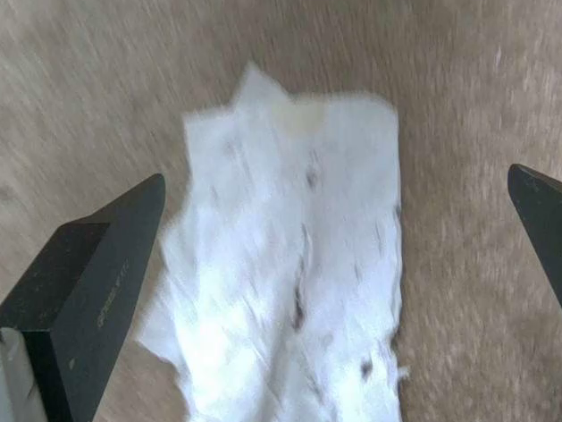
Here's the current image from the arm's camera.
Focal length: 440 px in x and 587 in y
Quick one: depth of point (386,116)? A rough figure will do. Maybe 22 cm.
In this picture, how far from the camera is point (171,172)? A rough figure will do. Close to 24 cm.
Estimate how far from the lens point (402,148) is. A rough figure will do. 22 cm from the camera.
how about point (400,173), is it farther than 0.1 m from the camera yes
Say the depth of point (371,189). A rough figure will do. I'd estimate 21 cm.
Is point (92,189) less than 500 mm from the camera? yes
